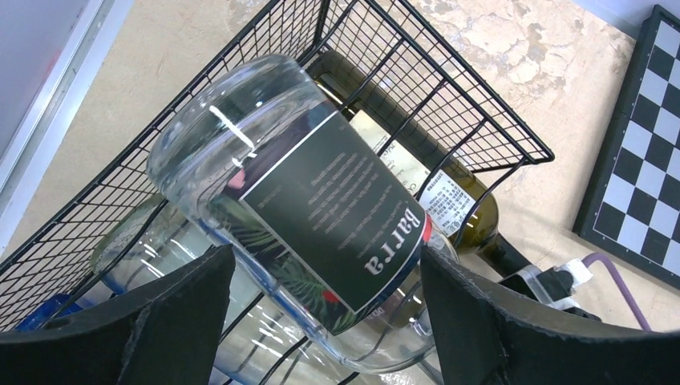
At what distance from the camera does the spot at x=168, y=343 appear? About 9.0 cm from the camera.
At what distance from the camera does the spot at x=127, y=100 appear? Somewhere near 30.9 cm.
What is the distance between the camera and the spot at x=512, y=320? Approximately 7.2 cm.
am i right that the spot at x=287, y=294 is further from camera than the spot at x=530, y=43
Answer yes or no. No
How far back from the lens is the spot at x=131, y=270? The camera is 24.4 cm from the spot at x=131, y=270.
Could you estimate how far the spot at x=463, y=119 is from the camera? Looks like 34.8 cm.
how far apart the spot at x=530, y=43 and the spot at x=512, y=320 43.2 cm
